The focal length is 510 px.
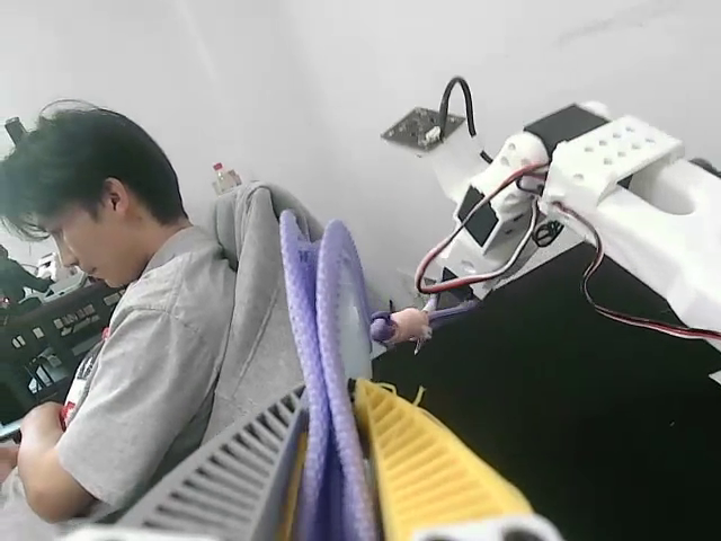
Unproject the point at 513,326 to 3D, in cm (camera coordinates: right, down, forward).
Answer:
(16.8, 6.2, 52.3)

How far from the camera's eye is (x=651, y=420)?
1.167 ft

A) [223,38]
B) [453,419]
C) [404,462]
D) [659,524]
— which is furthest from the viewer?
[223,38]

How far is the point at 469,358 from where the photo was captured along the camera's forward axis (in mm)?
497

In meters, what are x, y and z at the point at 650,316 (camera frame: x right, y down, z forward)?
(0.269, 0.045, 0.458)

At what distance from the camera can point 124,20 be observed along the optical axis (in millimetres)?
1198

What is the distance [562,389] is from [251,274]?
0.341 meters

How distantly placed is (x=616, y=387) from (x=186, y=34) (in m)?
1.182

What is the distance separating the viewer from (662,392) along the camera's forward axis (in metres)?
0.374

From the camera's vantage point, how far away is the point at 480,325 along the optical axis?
21.43 inches

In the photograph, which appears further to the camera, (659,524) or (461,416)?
(461,416)

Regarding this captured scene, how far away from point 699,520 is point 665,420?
8.1cm

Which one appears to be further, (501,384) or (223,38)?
(223,38)

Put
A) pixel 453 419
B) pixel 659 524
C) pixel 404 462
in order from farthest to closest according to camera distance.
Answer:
pixel 453 419, pixel 659 524, pixel 404 462

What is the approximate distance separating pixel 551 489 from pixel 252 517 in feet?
1.028

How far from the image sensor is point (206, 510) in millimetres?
80

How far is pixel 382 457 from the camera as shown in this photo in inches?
3.81

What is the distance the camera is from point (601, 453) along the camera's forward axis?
1.134 ft

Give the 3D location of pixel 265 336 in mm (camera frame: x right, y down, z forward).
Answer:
(-92, 79, 564)

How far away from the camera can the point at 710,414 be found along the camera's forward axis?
13.46 inches

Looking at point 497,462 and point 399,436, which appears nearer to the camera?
point 399,436

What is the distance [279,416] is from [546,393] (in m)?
0.362

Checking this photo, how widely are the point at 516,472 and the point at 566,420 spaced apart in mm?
60
